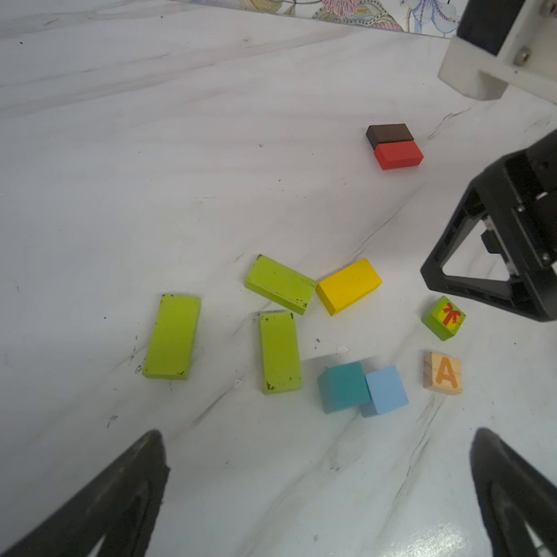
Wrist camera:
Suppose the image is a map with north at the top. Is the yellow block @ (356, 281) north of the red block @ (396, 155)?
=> no
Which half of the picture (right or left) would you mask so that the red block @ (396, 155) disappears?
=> right
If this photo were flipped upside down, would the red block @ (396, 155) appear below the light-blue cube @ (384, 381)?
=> yes
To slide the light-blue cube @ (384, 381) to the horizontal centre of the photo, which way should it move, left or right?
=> left
